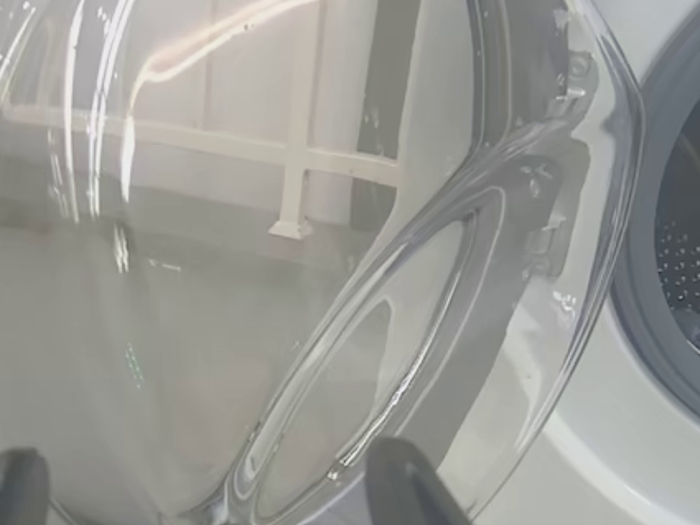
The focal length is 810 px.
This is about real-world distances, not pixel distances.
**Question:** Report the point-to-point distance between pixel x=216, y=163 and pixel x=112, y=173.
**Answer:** 3.1 centimetres

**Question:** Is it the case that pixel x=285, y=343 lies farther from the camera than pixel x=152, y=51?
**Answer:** yes

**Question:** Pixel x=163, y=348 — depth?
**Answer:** 22.1 centimetres

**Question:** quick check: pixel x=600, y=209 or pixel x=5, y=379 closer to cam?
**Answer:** pixel x=5, y=379

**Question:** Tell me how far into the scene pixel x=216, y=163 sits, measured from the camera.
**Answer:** 22.8 centimetres

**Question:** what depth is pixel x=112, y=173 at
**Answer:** 21.1 centimetres

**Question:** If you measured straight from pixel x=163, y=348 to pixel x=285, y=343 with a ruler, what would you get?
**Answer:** 4.4 centimetres

